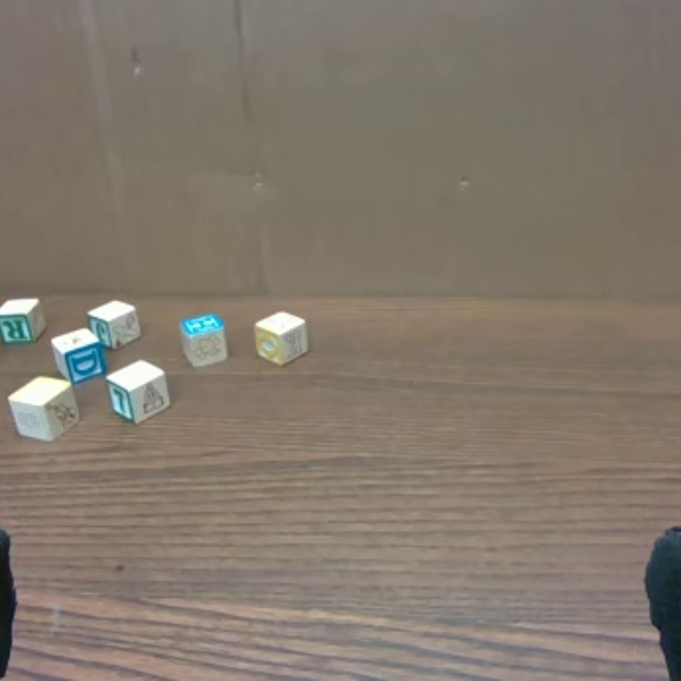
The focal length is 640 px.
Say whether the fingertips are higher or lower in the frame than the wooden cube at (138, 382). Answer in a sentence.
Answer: The fingertips are lower in the frame.
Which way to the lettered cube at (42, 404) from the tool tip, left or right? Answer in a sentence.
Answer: The answer is left.
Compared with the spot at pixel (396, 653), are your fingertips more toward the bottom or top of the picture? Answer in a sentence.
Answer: The fingertips are closer to the top edge than the spot at pixel (396, 653).
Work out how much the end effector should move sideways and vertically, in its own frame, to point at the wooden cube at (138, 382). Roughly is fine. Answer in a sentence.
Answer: The gripper should go 0.15 m left and 0.15 m down.
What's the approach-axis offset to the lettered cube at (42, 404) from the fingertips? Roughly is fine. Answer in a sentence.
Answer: It's 0.29 m.
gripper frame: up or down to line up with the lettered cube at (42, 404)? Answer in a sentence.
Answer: It's down.
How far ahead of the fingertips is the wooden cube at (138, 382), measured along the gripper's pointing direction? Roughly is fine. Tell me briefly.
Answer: 0.32 m.
